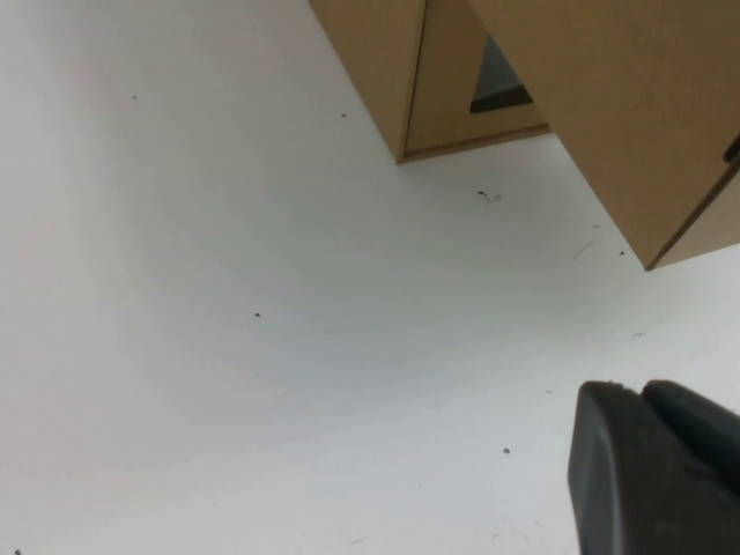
please estimate depth for pixel (448, 61)
A rough figure will do.
Answer:
0.43 metres
If I'm looking through this camera, how far away is pixel (522, 189)? A rough figure will do.
Answer:
0.49 metres
I want to know how far pixel (254, 67) is from pixel (448, 61). A rough figure will do.
Answer:
0.20 metres
I need to know if pixel (238, 37) is closer than 0.9 metres to the camera. Yes or no?
Answer:
yes
Has pixel (449, 243) got more than 0.21 metres of space between it and the camera? Yes or no?
Answer:
yes
how far pixel (53, 138) from pixel (53, 200)
A rough figure will do.
Answer:
0.06 metres
